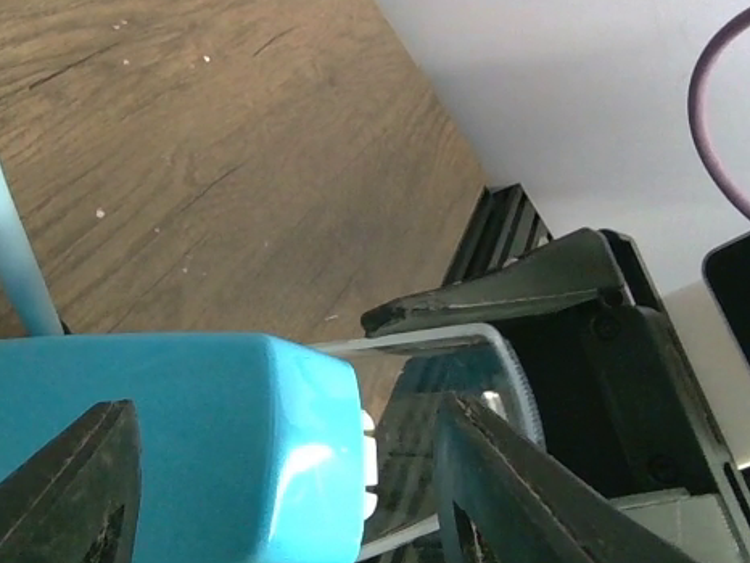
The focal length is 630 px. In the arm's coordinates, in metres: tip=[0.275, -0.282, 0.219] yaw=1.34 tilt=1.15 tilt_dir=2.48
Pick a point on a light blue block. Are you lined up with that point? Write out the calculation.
Light blue block: at (247, 417)
Spot straight below the gripper: (217, 451)
Gap right in the picture ≈ 0.004 m
Gap up in the picture ≈ 0.006 m
Picture right, in the arm's axes = (cos(yaw), sin(yaw)) = (cos(1.34), sin(1.34)) = (0.229, 0.973)
Picture up, in the arm's axes = (-sin(yaw), cos(yaw)) = (-0.973, 0.229)
Move = gap right × picture right + gap up × picture up = 0.004 × (0.229, 0.973) + 0.006 × (-0.973, 0.229) = (-0.005, 0.005) m
Goal = tip + move = (0.275, -0.282) + (-0.005, 0.005) = (0.270, -0.277) m
Distance to move = √((-0.005)² + 0.005²) = 0.007 m
Lined up (within 0.02 m)? 0.007 < 0.02, so yes
